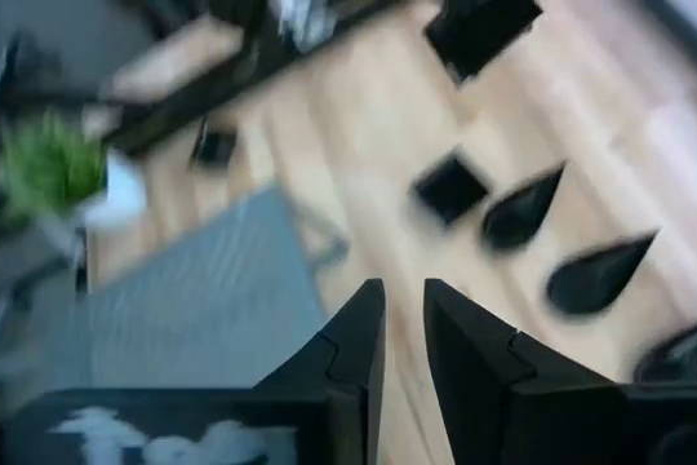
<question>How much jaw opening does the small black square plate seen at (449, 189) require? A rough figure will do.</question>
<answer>54 millimetres</answer>
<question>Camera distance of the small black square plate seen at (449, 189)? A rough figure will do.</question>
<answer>409 millimetres</answer>
